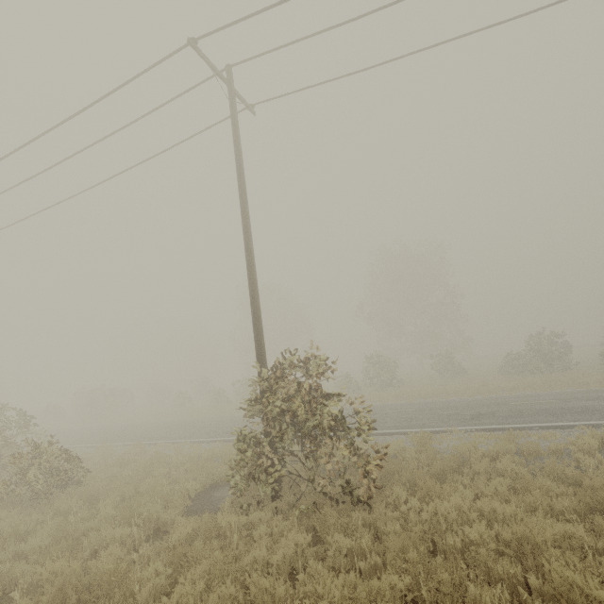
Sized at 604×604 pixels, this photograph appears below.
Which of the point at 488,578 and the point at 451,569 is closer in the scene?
the point at 451,569

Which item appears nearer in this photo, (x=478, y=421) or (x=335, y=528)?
(x=335, y=528)

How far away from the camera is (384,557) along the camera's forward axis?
15.9 feet

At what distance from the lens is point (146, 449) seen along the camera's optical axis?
48.5 ft

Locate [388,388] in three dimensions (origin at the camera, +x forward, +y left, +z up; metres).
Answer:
(24.98, -7.14, -7.14)

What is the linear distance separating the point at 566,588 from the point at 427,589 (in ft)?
5.03

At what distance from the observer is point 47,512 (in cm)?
825

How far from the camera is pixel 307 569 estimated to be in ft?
15.2

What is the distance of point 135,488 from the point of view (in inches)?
366

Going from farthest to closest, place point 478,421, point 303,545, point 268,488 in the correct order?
point 478,421, point 268,488, point 303,545

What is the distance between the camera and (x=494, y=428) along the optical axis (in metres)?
10.8

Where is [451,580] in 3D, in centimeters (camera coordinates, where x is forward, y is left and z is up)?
(399, -198, -369)

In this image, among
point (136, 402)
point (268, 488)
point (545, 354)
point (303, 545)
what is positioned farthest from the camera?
point (136, 402)

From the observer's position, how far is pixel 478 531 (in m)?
4.88

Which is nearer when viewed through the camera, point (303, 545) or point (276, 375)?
point (303, 545)

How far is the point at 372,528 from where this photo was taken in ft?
17.4

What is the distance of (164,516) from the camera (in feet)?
23.6

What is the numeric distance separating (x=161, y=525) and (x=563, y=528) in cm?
786

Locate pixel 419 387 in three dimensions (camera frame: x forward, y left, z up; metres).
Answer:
(24.28, -9.45, -6.87)

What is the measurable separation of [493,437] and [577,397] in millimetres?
6548

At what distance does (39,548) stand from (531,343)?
94.5ft
